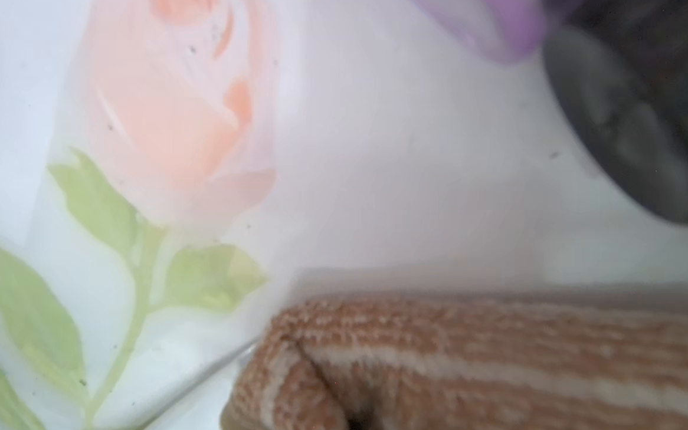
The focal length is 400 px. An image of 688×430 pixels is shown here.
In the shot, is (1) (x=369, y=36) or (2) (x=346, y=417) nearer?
(1) (x=369, y=36)

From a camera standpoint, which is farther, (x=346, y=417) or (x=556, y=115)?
(x=346, y=417)

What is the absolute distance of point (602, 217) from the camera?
0.230ft

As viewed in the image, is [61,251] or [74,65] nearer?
[74,65]

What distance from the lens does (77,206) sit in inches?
3.57

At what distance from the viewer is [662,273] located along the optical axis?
0.07 m

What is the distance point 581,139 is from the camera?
6.3 centimetres

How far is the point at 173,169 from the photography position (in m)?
0.08

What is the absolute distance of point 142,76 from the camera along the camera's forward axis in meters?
0.07

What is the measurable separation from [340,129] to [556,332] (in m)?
0.05

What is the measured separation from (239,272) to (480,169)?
55mm

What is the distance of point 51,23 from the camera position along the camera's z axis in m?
0.07

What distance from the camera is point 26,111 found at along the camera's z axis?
0.08m

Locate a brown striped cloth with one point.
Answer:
(597,414)

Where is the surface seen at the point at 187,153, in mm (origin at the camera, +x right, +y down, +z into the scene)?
(-32, -12, 80)

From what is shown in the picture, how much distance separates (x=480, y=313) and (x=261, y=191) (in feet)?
0.16

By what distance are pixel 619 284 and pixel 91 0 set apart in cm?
10.9

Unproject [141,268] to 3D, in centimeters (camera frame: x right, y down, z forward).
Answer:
(-4.9, 1.2, 9.5)
